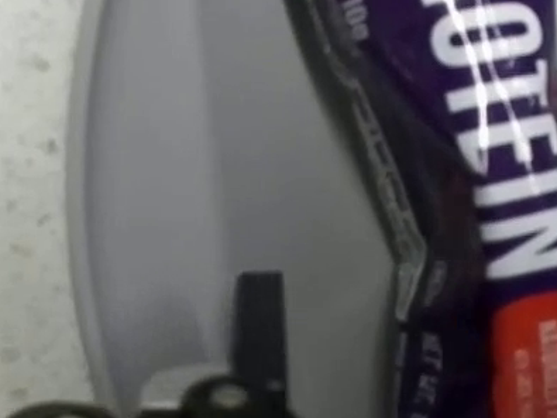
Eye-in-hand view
Does the point at [553, 51] fall at a range of less than 61 millimeters from the camera?
Answer:
no
How far does the point at [133, 205] lie from the point of view of this shot? [millimetres] Leave out the unit.
Answer:
171
Is it more than 300 millimeters from the camera to the point at [47, 132]?
Answer:
no
Can you estimate how far the point at [220, 24] is from the point at [157, 205]? [millimetres] Leave out the unit.
Answer:
32
Depth reading at the point at [121, 167]? [millimetres] Leave out the unit.
Answer:
169
What's the z-distance of the point at [207, 52] from the camera? [millimetres] Leave out the unit.
Answer:
169
Guess how far the point at [157, 205] is from the lens. [millimetres] Leave out the unit.
Answer:
172
Guess how far the point at [220, 24] is from the lens. [millimetres] Leave out the unit.
Answer:
168
